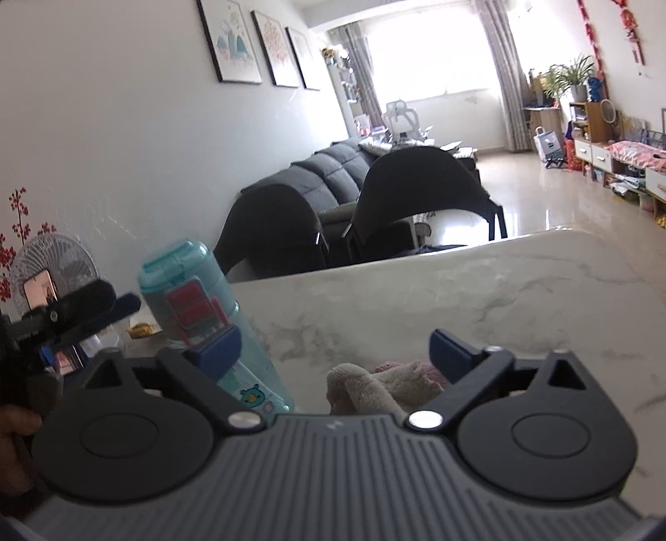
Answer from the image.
- How much distance separates the camera from pixel (531, 138)?
A. 24 ft
B. 12 ft
- B
- How much distance separates the camera from pixel (498, 67)?
A. 19 ft
B. 12 ft
- B
- How much distance separates the camera from pixel (364, 43)?
A. 13 ft
B. 22 ft
- A
- How much distance separates the camera from pixel (474, 39)?
A. 6 ft
B. 2 ft
C. 3 ft
D. 11 ft
- D
- How much distance separates the camera from pixel (222, 77)?
A. 4 ft
B. 10 ft
C. 2 ft
- A
- how far apart pixel (474, 39) and pixel (531, 138)
A. 10 ft
B. 6 ft
C. 17 ft
- B
